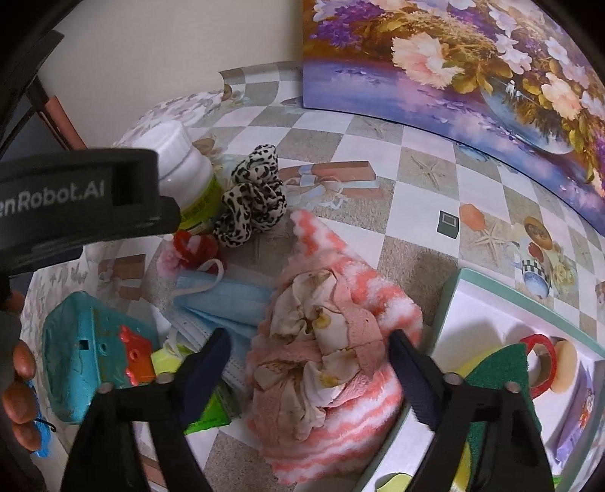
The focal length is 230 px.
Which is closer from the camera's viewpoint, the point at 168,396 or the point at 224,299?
the point at 168,396

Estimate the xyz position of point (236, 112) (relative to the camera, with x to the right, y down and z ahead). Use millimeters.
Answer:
(-110, -241, 293)

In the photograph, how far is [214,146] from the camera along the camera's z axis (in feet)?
0.835

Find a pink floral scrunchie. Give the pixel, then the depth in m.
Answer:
(321, 341), 0.106 m

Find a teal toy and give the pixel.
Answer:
(82, 352)

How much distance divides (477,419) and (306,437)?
77mm

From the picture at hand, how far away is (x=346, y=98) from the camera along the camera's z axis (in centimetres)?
23.9

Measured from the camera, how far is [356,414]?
9.9 centimetres

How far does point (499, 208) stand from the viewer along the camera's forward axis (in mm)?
174

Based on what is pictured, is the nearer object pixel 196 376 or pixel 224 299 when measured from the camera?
pixel 196 376

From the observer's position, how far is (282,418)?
0.093m

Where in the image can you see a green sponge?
(498, 379)

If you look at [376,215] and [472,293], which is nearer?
[472,293]

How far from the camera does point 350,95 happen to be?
0.233 m

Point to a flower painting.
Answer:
[473, 76]

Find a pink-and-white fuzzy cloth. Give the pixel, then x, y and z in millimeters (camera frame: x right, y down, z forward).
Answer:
(362, 416), at (29, 78, 100)

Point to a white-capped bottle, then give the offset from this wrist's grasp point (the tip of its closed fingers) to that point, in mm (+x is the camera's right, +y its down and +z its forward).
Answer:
(181, 166), offset (-79, -98, -10)

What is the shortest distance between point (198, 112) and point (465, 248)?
448 mm

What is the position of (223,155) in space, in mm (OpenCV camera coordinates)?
(-99, -132, 242)

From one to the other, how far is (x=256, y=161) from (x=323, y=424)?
0.173m

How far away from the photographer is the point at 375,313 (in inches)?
4.58

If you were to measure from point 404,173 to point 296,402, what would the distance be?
0.213 m

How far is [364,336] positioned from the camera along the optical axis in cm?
10.4
